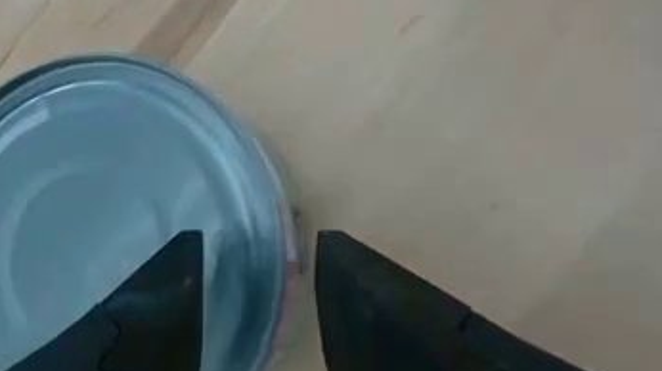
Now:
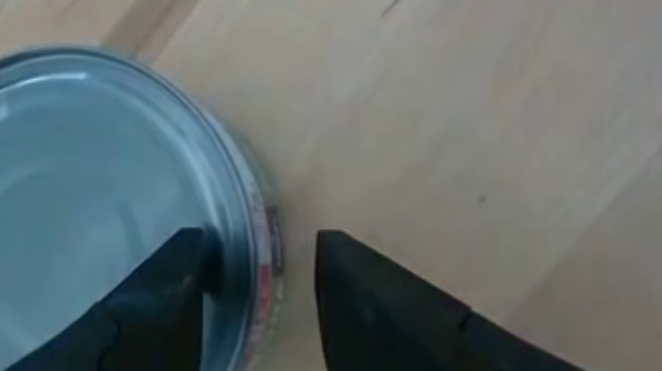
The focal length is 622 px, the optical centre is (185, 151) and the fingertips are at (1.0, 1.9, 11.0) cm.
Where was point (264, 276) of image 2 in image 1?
[289, 277]
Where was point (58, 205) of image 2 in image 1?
[97, 201]
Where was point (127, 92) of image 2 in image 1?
[160, 97]
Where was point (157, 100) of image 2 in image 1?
[190, 104]
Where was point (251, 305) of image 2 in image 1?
[279, 305]
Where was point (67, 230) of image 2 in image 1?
[106, 225]
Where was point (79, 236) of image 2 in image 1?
[112, 232]
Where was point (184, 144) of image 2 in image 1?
[216, 146]
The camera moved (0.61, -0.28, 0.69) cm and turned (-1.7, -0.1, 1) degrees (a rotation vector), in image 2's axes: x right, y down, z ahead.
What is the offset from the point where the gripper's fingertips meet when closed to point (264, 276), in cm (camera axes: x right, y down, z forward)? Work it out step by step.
In image 1: (289, 277)
Lens distortion: small
Without the rotation = (289, 277) rotated by (1.7, 0.1, -1) degrees = (292, 256)
Shift in x = 292 − 264 = 28 px
Pixels from centre = 292 − 185 = 107 px
Depth = (focal length × move right − pixels from centre × move ahead) ÷ shift = (622 × 0.61 − 107 × 0.69) ÷ 28 = (379.42 − 73.83) ÷ 28 = 305.59 ÷ 28 = 10.9 cm
Right of the camera = (x − centre x) × depth ÷ focal length = (264 − 185) × 10.9 ÷ 622 = 1.4 cm
Down from the camera = (y − centre y) × depth ÷ focal length = (276 − 151) × 10.9 ÷ 622 = 2.2 cm
From the fingertips = (right, down, depth) − fingertips = (1.4, 2.2, 10.9) − (1.0, 1.9, 11.0) = (0.4, 0.3, -0.1) cm
Is that point where the fingertips would close? yes
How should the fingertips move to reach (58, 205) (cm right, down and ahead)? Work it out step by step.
In image 1: (97, 201)
Lens distortion: small
Without the rotation = (97, 201) rotated by (1.7, 0.1, -1) degrees = (99, 184)
Shift in x = 99 − 58 = 41 px
Pixels from centre = 99 − 185 = -86 px
Depth = (focal length × move right − pixels from centre × move ahead) ÷ shift = (622 × 0.61 − (-86) × 0.69) ÷ 41 = (379.42 − (-59.34)) ÷ 41 = 438.76 ÷ 41 = 10.7 cm
Right of the camera = (x − centre x) × depth ÷ focal length = (58 − 185) × 10.7 ÷ 622 = -2.2 cm
Down from the camera = (y − centre y) × depth ÷ focal length = (205 − 151) × 10.7 ÷ 622 = 0.9 cm
From the fingertips = (right, down, depth) − fingertips = (-2.2, 0.9, 10.7) − (1.0, 1.9, 11.0) = (-3.2, -1.0, -0.3) cm
Is that point where the fingertips would close? maybe
